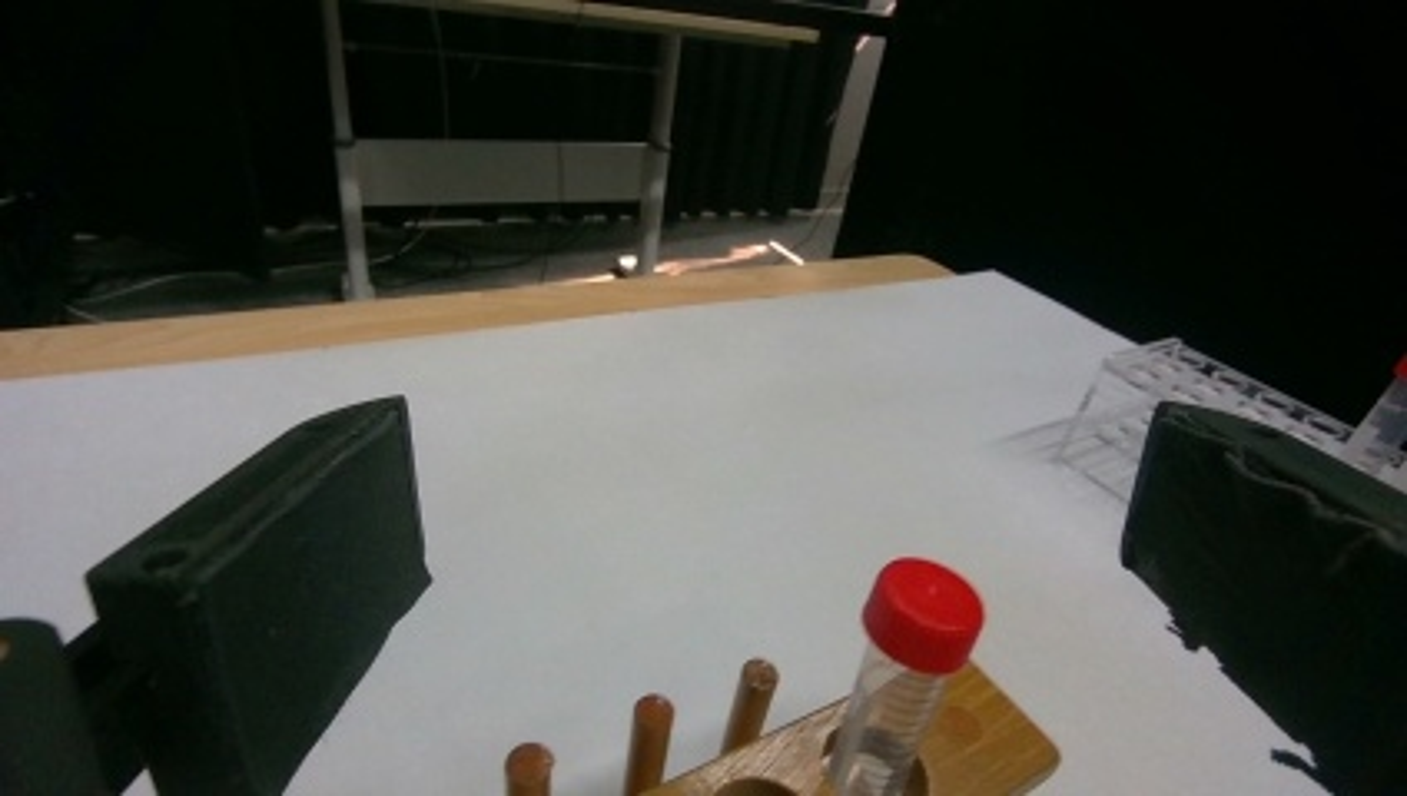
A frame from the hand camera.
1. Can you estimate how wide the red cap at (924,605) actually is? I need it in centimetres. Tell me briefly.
Around 1.9cm, I'd say.
